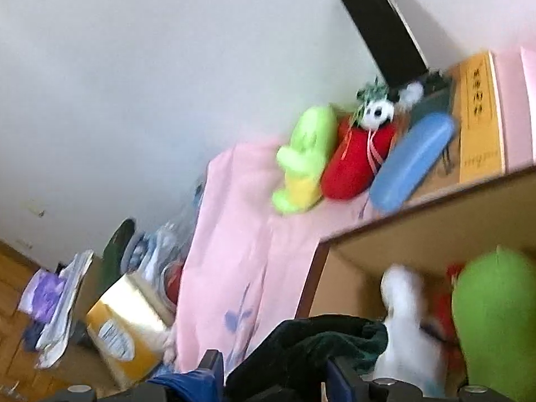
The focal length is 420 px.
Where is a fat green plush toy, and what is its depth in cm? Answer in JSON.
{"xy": [304, 158], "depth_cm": 61.7}
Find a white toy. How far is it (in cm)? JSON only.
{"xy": [412, 356], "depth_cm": 32.4}
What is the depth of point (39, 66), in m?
0.793
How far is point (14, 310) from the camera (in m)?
2.043
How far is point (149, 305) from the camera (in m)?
0.827
